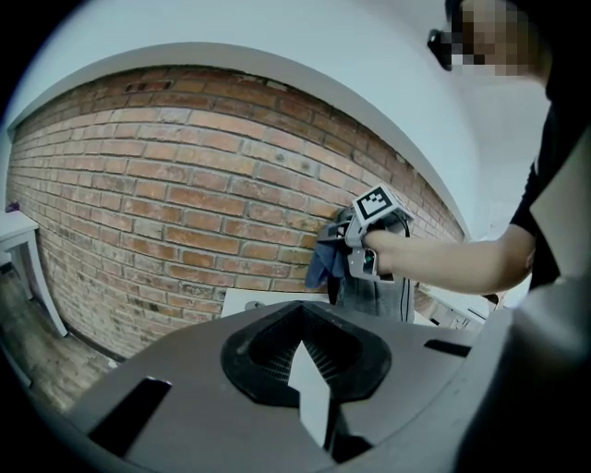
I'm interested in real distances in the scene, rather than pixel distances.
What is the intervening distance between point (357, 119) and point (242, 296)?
2.315ft

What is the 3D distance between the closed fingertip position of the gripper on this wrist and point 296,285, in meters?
0.409

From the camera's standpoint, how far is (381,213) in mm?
192

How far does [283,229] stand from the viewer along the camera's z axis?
17.15 inches

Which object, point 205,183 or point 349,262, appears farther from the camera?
point 205,183

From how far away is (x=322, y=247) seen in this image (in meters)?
0.309

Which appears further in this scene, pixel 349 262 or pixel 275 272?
pixel 275 272

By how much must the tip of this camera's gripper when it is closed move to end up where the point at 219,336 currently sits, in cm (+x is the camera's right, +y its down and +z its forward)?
(-4.9, 0.0, -5.3)

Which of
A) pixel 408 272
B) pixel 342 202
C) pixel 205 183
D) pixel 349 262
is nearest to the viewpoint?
pixel 408 272

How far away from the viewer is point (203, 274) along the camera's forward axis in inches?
15.10

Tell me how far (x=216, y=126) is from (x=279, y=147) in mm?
198

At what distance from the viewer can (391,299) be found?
0.950ft

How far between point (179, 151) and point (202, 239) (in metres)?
0.267

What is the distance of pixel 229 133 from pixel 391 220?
17.95 inches

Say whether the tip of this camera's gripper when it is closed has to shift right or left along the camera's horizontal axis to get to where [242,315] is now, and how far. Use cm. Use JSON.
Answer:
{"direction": "left", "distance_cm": 4.5}

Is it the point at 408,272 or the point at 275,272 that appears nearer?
the point at 408,272

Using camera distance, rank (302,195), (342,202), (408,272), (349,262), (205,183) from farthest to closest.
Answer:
(342,202) > (302,195) > (205,183) > (349,262) > (408,272)

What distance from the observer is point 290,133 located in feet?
1.234

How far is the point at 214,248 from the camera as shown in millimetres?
381

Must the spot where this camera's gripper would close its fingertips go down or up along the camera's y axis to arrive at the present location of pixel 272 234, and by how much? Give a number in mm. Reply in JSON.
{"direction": "up", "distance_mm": 54}

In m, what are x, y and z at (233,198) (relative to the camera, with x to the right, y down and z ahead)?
(-0.183, -0.104, 0.370)

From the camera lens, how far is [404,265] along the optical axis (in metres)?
0.177

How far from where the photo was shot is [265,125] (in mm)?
348

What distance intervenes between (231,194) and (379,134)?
22.25 inches

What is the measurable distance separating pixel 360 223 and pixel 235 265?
14.73 inches

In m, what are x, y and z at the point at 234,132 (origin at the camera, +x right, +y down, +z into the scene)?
(-0.182, -0.293, 0.328)

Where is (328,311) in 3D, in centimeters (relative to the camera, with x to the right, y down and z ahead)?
(2.2, 5.4, 8.9)
